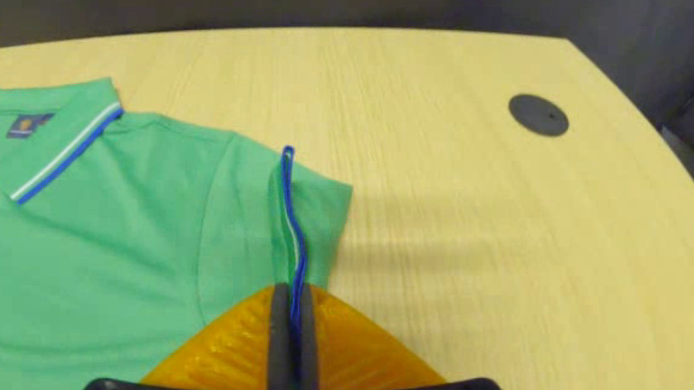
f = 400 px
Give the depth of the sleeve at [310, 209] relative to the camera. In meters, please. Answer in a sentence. Its depth is about 0.208 m.
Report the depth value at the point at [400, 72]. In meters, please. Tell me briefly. Close to 0.302 m.
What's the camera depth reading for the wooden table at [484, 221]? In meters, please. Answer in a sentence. It's about 0.212 m away.
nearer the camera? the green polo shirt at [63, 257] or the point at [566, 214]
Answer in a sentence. The green polo shirt at [63, 257] is nearer.
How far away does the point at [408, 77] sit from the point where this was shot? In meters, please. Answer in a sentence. It's roughly 0.299 m from the lens.
